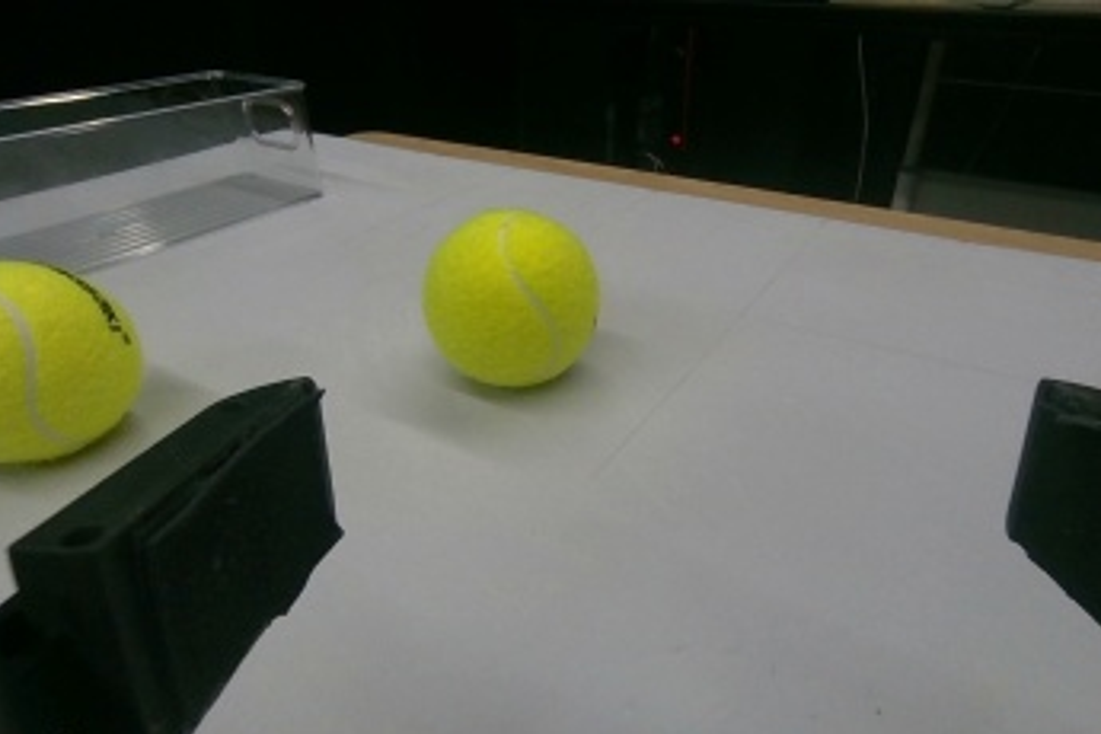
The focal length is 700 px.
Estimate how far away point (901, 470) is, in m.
0.232
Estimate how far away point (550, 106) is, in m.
1.501
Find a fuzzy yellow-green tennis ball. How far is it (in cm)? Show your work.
Position in the image: (36, 336)
Opposite edges: (39, 266), (39, 457)
Apparent size = 457 - 266 = 191 px
True size ≈ 6.0 cm
Depth = focal length × true size / apparent size = 700 × 6.0 / 191 = 22.0 cm
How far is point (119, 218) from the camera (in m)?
0.372
